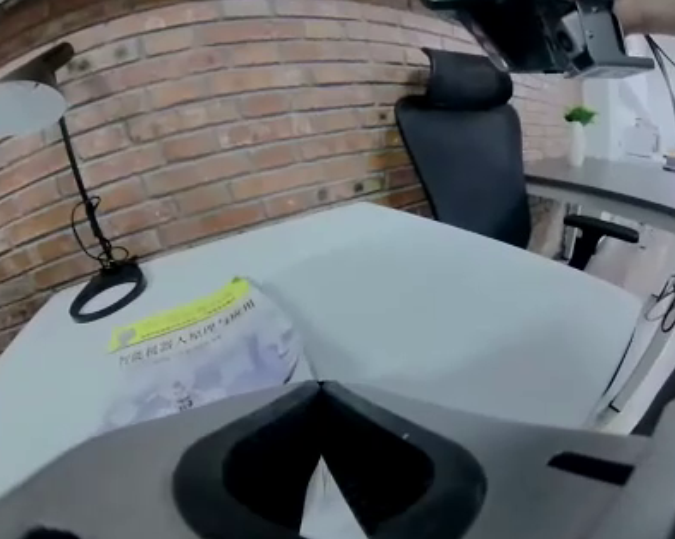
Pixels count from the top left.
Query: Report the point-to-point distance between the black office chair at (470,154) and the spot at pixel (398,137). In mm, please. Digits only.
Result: 210
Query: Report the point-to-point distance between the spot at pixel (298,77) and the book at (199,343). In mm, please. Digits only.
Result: 606
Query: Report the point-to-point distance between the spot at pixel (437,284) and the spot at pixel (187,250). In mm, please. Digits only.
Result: 512
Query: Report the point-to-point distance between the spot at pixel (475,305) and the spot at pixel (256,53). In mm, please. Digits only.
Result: 645
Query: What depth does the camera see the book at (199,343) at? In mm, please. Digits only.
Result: 225
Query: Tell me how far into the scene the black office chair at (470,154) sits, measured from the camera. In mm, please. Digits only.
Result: 647
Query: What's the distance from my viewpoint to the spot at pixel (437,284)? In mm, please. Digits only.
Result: 294
